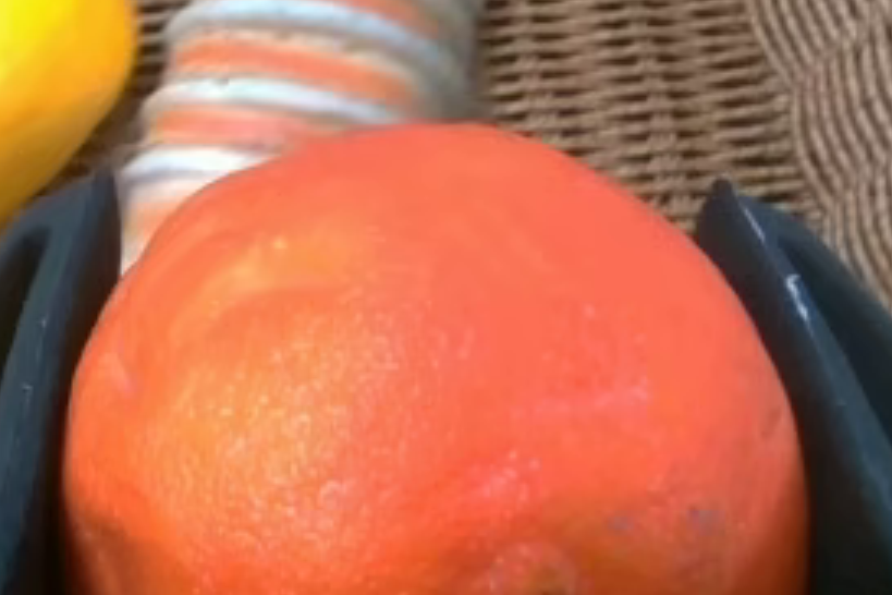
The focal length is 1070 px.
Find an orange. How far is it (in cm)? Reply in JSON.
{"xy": [439, 478], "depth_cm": 7.5}
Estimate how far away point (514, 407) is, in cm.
7.7
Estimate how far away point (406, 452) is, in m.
0.076
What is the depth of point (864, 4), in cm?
23.8
